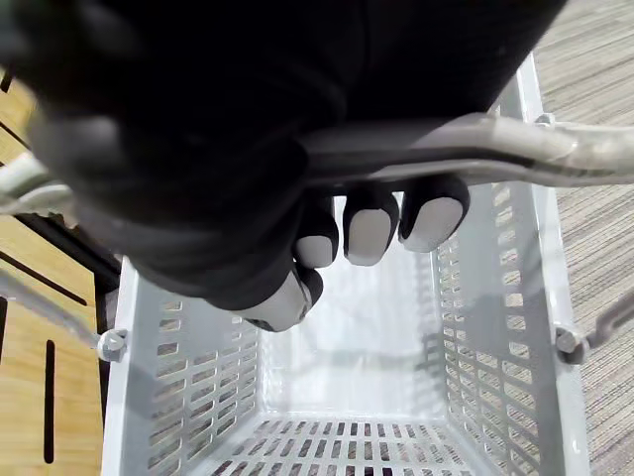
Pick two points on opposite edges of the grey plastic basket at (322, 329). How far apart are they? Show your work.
True size: about 22.7 cm
Edges: (128, 329), (554, 329)
Apparent size = 554 - 128 = 426 px
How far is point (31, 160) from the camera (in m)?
0.069
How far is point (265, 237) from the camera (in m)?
0.066
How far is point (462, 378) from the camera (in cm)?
27.2
